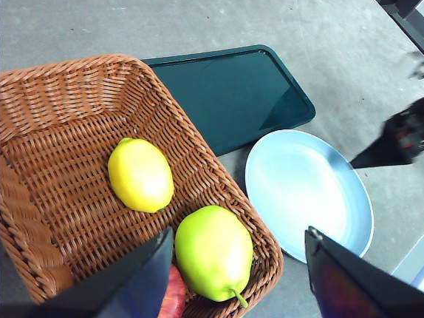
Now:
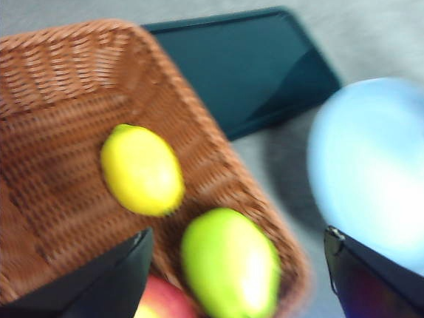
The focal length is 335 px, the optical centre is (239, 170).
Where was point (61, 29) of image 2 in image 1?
[77, 61]
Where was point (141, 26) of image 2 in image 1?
[141, 60]
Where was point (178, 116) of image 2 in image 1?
[172, 132]
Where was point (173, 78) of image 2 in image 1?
[170, 101]
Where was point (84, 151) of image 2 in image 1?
[93, 161]
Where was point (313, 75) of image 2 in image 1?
[290, 101]
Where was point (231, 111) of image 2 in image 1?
[218, 130]
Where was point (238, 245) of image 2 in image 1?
[223, 233]
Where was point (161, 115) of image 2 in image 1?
[158, 132]
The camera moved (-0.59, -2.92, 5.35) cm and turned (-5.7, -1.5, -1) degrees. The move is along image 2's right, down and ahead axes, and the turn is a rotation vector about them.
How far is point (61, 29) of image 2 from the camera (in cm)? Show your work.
In image 1: (77, 61)
Lens distortion: small
Without the rotation = (77, 61) rotated by (5.7, 1.5, 1) degrees = (84, 22)
Disparity in x = 84 - 61 = 23 px
Pixels from centre = 84 - 239 = -155 px
Depth = (focal length * move right - pixels from centre * move ahead) / disparity = (335 * (-0.59) - (-155) * 5.35) / 23 = (-197.65 - (-829.25)) / 23 = 631.6 / 23 = 27.5 cm
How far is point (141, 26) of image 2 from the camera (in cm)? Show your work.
In image 1: (141, 60)
Lens distortion: small
Without the rotation = (141, 60) rotated by (5.7, 1.5, 1) degrees = (149, 21)
Disparity in x = 149 - 141 = 8 px, too small to triangulate
Depth: about 38.4 cm
